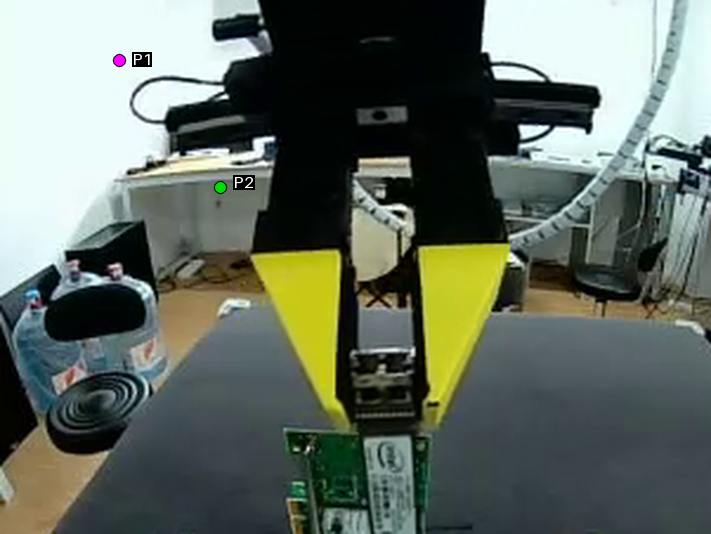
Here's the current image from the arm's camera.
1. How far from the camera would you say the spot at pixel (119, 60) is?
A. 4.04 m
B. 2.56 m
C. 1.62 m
B
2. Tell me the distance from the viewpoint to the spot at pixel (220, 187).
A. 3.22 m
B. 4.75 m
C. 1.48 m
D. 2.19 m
A
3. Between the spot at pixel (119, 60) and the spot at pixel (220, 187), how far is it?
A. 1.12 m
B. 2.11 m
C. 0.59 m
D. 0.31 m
A
